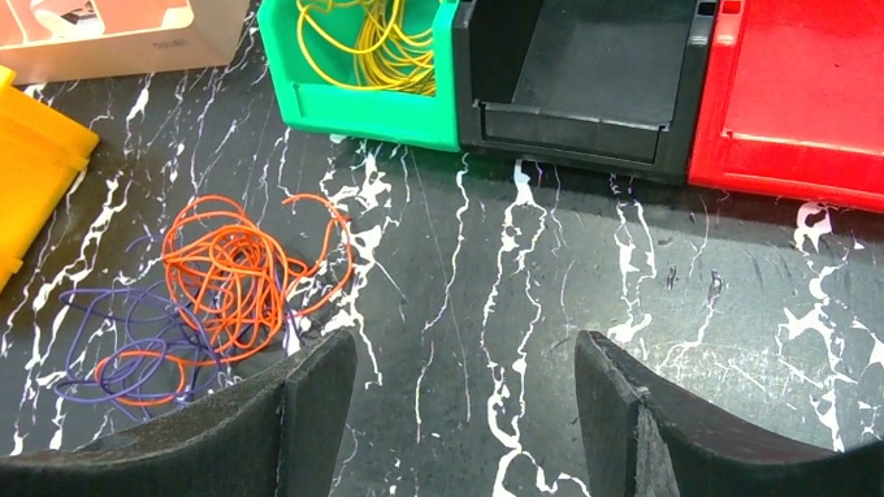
Question: Which vertical edge of the picture, left or right, is furthest from the yellow bin at (x=16, y=148)?
Answer: right

Question: Which vertical rule-of-thirds line is the black plastic bin at (x=583, y=31) nearer to: right or left?
Answer: right

Question: Would you need to add to the black plastic bin at (x=583, y=31)'s x-coordinate to reach the centre's x?
Answer: no

